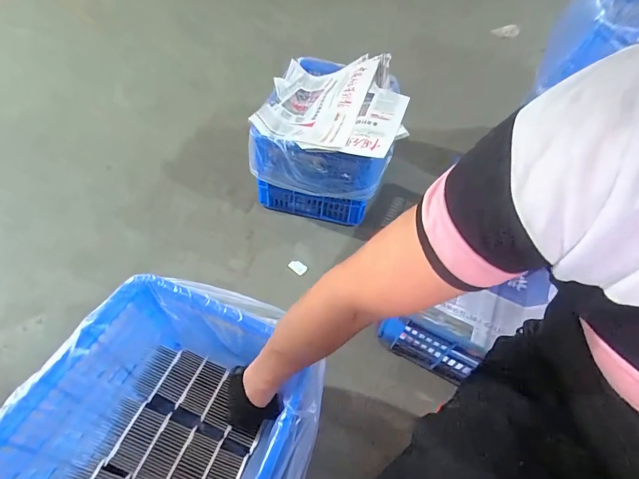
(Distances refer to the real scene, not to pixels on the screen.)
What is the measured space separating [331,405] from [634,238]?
67.2 cm

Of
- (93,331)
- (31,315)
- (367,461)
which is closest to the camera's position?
(93,331)

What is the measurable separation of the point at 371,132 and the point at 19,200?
0.846m

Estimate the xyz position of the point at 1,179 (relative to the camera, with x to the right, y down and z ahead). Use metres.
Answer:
(-0.710, -0.134, 0.789)

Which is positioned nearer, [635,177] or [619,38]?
[635,177]

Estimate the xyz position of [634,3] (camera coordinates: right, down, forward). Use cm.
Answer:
(102.9, -77.0, 115.4)

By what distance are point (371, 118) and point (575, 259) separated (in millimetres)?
788

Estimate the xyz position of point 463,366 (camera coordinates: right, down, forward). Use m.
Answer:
(0.300, 0.266, 0.737)

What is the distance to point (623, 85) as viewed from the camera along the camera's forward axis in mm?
175

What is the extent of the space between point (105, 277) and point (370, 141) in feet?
2.500

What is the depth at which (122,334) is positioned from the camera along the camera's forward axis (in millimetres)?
621

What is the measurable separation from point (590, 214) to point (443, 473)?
25.1 cm

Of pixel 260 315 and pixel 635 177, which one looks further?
pixel 260 315

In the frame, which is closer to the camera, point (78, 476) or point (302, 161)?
point (78, 476)

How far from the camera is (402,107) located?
0.934m

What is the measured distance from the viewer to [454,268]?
0.274 m

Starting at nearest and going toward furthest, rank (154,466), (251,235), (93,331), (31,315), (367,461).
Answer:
(93,331), (154,466), (367,461), (31,315), (251,235)

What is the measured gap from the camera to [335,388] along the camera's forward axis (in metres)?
0.761

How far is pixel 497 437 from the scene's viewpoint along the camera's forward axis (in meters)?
0.314

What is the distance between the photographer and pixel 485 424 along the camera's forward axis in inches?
12.68

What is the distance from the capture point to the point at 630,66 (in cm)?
17.8

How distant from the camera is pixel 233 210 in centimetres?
111.6

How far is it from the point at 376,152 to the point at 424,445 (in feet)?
2.226
